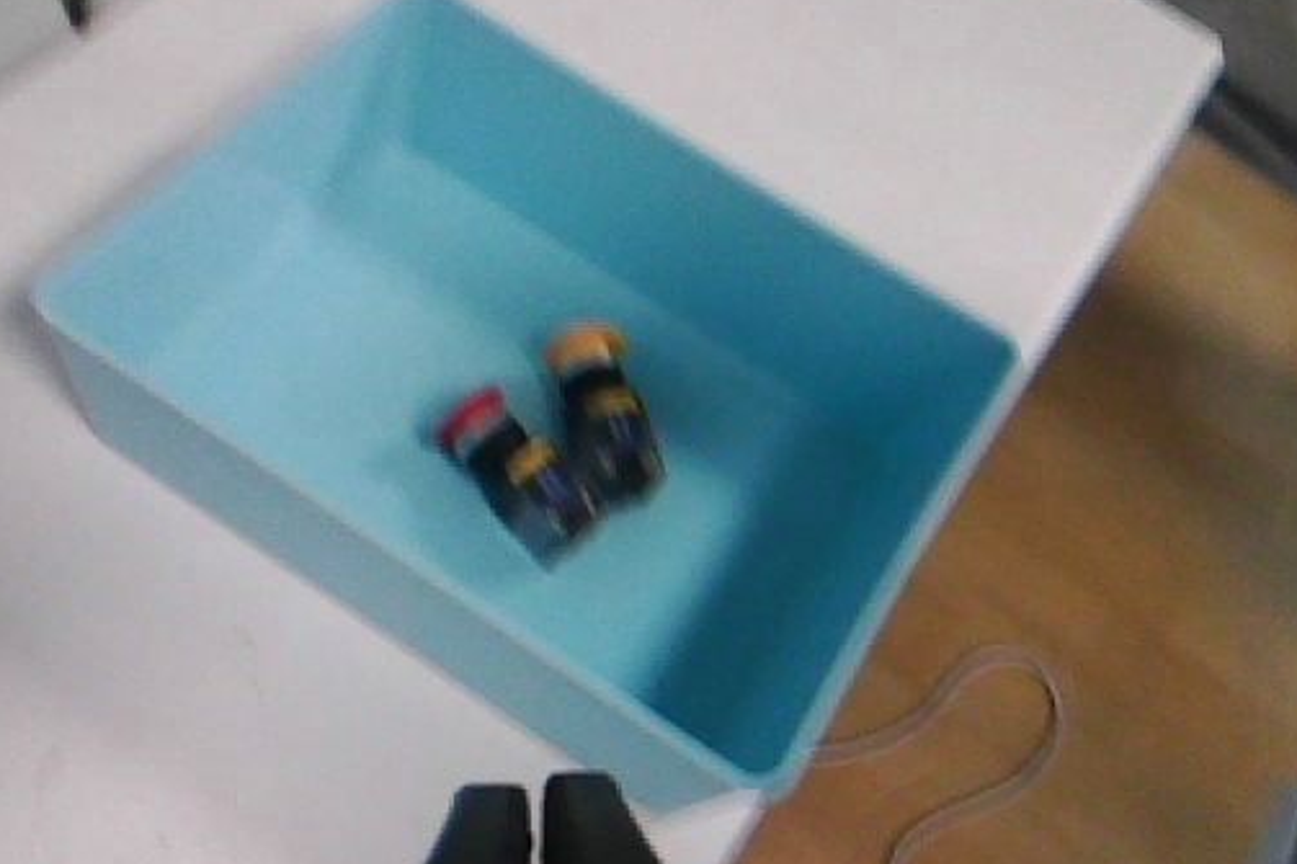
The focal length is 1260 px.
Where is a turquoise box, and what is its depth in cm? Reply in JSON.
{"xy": [375, 251], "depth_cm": 59.4}
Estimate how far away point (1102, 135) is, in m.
0.749
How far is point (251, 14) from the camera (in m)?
0.644
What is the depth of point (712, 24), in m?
0.718
